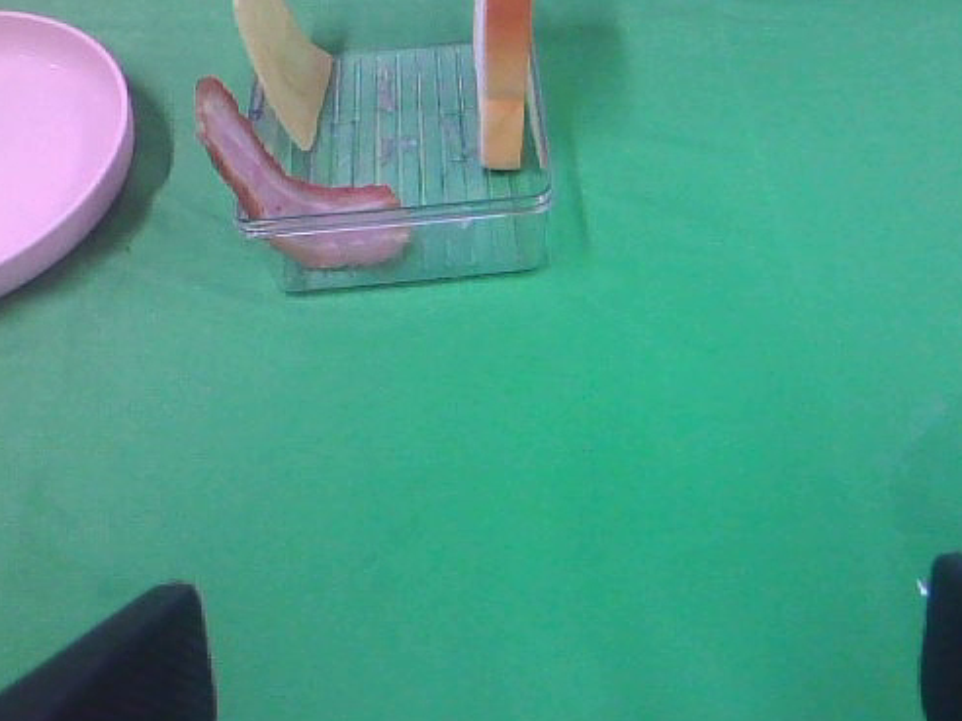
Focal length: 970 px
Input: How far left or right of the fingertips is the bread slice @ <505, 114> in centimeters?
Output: left 1.3 centimetres
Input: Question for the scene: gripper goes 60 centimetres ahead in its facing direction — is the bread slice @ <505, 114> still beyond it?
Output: no
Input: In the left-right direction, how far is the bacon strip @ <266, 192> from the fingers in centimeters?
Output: left 11.4 centimetres
